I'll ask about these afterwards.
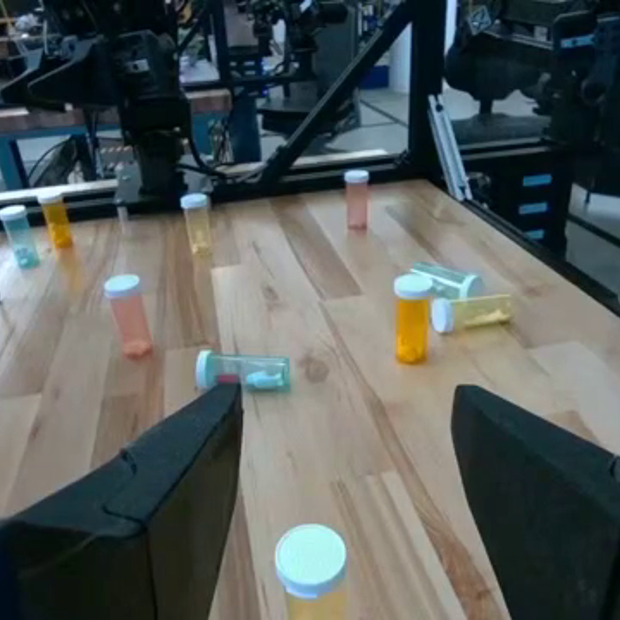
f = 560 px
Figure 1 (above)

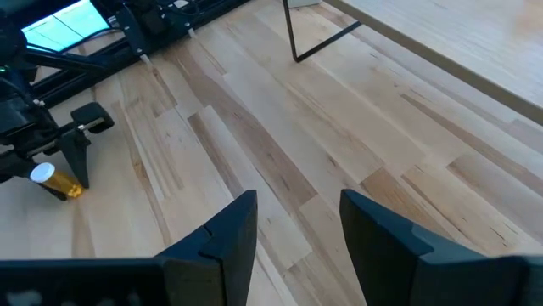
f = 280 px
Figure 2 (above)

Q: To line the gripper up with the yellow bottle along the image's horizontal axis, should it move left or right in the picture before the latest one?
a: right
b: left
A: a
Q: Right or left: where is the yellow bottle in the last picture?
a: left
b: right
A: a
